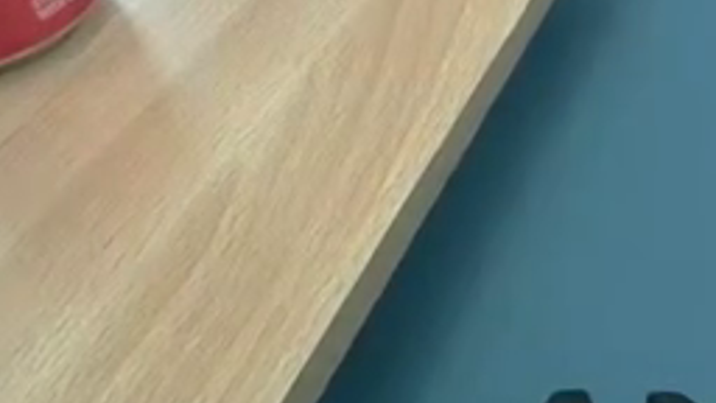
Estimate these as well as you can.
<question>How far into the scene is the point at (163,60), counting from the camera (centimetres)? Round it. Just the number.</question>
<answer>26</answer>
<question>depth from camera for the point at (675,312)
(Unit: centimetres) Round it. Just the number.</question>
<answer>22</answer>
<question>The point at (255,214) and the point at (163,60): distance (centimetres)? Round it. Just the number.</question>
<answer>7</answer>
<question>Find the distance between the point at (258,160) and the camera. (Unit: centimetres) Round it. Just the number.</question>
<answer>22</answer>
